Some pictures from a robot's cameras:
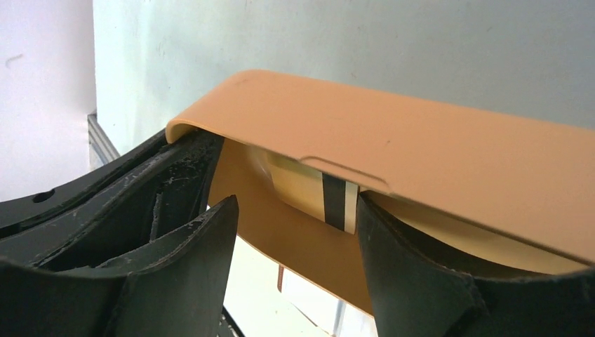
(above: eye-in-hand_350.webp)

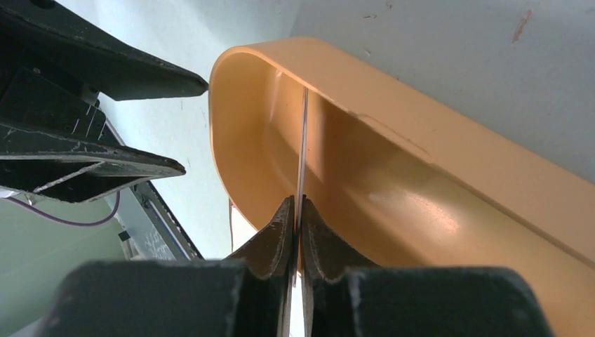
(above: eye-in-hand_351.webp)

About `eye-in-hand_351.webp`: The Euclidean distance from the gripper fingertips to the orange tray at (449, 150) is 8 cm.
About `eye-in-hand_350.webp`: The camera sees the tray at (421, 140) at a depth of 9 cm.
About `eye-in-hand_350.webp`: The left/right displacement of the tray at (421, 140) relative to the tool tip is 4 cm right.
